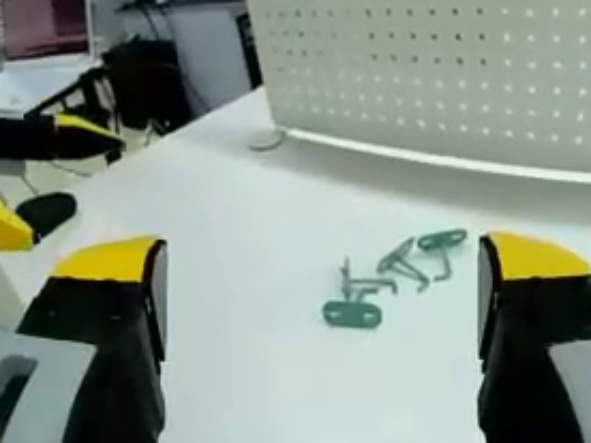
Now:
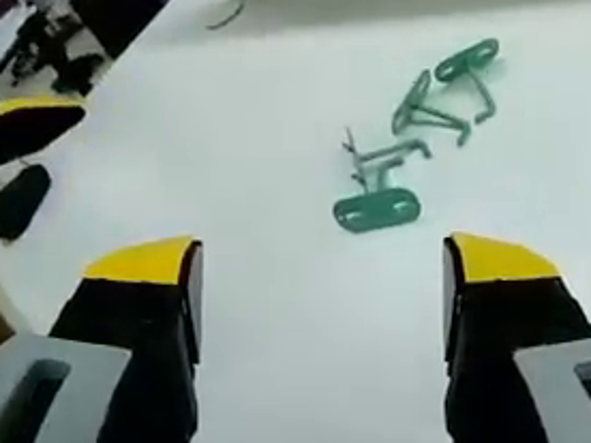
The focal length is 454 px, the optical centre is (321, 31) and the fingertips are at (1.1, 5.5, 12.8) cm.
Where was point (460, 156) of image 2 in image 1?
[417, 299]
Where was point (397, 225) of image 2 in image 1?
[364, 329]
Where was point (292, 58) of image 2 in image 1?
[312, 195]
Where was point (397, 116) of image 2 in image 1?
[383, 261]
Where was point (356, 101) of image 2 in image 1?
[355, 242]
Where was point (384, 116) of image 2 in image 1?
[373, 259]
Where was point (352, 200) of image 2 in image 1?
[337, 303]
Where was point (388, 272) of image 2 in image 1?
[355, 366]
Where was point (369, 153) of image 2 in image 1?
[356, 278]
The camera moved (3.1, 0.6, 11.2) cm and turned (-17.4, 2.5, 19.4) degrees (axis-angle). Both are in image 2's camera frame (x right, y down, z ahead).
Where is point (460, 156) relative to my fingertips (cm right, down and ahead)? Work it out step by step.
Match in image 1: (417, 299)
Lens distortion: too large to triangulate
Depth by eye ≈ 23.1 cm
Right of the camera ≈ 7.5 cm
Down from the camera ≈ 6.8 cm
From the fingertips = (right, down, depth) - fingertips = (7.5, 6.8, 23.1) - (1.1, 5.5, 12.8) = (6.4, 1.3, 10.3) cm
Would the fingertips close on that exact spot? no
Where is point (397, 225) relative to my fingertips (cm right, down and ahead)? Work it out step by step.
Match in image 1: (364, 329)
Lens distortion: too large to triangulate
Depth by eye ≈ 21.6 cm
Right of the camera ≈ 3.9 cm
Down from the camera ≈ 10.0 cm
From the fingertips = (right, down, depth) - fingertips = (3.9, 10.0, 21.6) - (1.1, 5.5, 12.8) = (2.8, 4.5, 8.8) cm
Would the fingertips close on that exact spot? no
